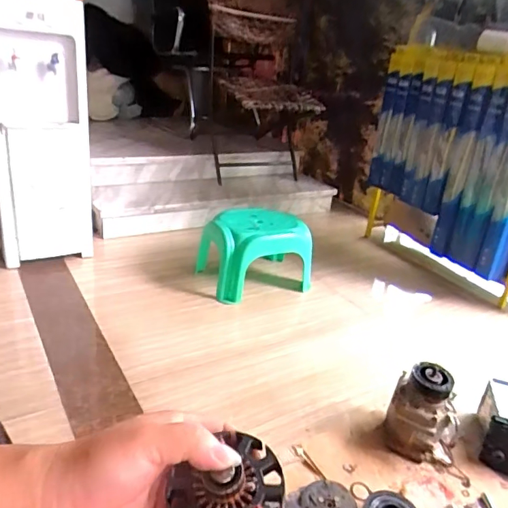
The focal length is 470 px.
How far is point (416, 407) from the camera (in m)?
0.954
